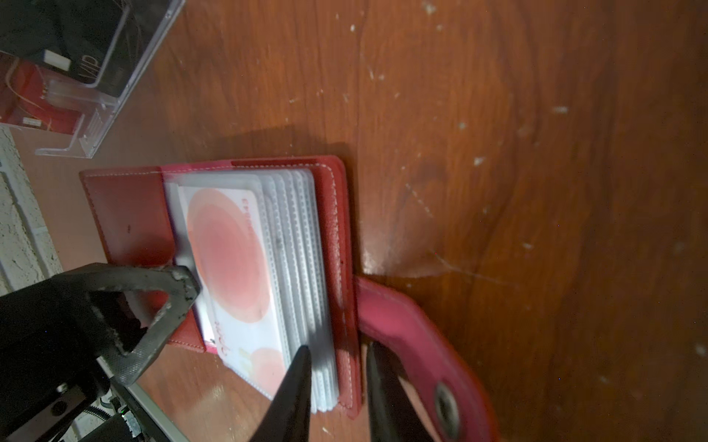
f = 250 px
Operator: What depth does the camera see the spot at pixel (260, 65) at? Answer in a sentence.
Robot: The range from the camera to the spot at pixel (260, 65) is 0.093 m.
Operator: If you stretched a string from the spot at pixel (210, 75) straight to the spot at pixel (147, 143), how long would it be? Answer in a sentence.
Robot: As the crow flies, the spot at pixel (210, 75) to the spot at pixel (147, 143) is 0.082 m.
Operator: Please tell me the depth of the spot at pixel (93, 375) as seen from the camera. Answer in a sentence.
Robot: The spot at pixel (93, 375) has a depth from the camera of 0.136 m.
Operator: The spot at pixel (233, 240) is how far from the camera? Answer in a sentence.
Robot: In this image, the depth of the spot at pixel (233, 240) is roughly 0.090 m.
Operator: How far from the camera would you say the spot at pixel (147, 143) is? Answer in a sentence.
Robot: The spot at pixel (147, 143) appears at a camera distance of 0.157 m.
